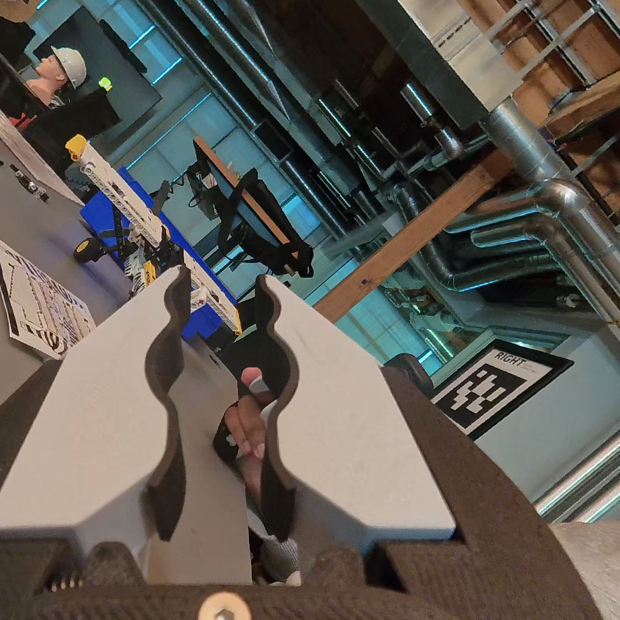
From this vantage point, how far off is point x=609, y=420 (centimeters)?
340.2 centimeters

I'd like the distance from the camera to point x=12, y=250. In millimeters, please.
311 millimeters

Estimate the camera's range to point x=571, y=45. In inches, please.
125.3 inches

